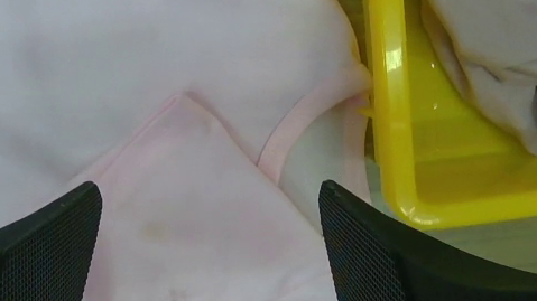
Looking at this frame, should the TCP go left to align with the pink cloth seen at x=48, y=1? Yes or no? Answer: Yes
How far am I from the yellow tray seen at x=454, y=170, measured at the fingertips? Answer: 0.159m from the fingertips.
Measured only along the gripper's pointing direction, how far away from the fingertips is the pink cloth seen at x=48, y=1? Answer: Looks like 0.122m.
